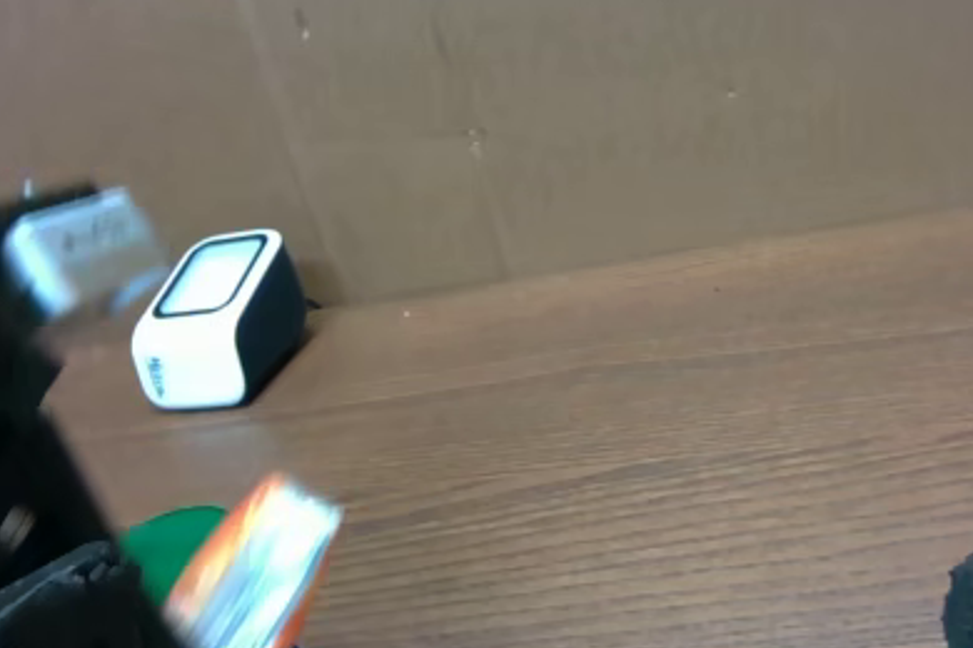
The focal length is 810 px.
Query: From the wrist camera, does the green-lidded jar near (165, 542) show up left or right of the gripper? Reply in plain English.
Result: To line up with the green-lidded jar near (165, 542), the gripper must shift left.
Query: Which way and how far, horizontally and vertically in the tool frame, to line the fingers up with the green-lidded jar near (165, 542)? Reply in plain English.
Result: The alignment correction needed for the green-lidded jar near (165, 542) in the gripper's own frame is 14.7 centimeters left and 13.6 centimeters down.
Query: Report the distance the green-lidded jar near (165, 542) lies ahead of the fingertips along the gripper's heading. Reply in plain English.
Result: Ignoring sideways offset, the green-lidded jar near (165, 542) is ahead of the fingertips along the gripper's pointing direction by 15.9 centimeters.
